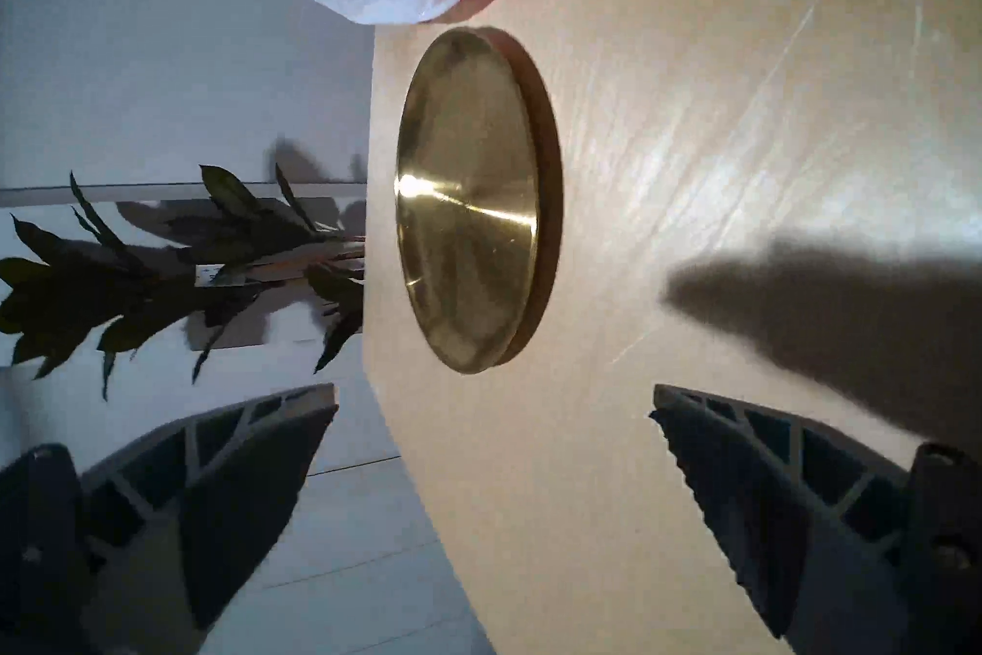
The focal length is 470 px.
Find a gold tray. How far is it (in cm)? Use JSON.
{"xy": [469, 173], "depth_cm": 31.7}
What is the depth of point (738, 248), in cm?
15.3
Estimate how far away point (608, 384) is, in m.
0.21
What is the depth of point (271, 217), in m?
1.33
